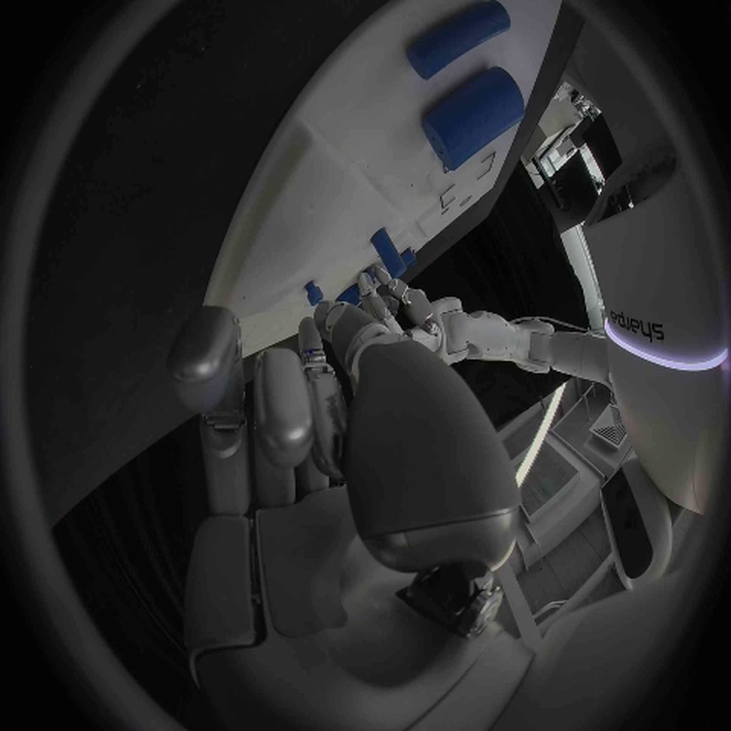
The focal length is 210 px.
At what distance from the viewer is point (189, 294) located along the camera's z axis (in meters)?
0.101

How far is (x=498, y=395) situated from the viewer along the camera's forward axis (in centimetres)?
142.5

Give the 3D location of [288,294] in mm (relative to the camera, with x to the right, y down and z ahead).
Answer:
(-59, -46, 158)

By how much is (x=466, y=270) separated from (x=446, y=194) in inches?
48.14

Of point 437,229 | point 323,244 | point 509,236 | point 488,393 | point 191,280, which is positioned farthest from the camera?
point 488,393

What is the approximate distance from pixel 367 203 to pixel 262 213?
7.3 centimetres

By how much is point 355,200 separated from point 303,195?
0.041m

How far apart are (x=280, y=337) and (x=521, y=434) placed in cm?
323.9

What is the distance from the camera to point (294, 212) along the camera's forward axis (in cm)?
8.8

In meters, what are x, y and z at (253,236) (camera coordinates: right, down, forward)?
(-0.053, -0.050, 0.085)

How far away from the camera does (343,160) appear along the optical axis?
81 millimetres

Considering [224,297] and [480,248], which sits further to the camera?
[480,248]

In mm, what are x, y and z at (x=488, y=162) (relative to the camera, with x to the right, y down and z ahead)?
(124, -159, 139)

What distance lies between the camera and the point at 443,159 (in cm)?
10.0

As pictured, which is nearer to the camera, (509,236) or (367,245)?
(367,245)

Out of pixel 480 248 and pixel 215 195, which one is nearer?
pixel 215 195

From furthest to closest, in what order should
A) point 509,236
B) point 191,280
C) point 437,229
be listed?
point 509,236 → point 437,229 → point 191,280

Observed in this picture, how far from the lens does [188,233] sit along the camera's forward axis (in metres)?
0.070

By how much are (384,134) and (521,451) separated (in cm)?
319.2

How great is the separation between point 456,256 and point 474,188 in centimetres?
106.5

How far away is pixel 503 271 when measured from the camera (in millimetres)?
1209

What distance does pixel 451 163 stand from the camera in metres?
0.096

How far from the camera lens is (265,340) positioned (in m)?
0.245
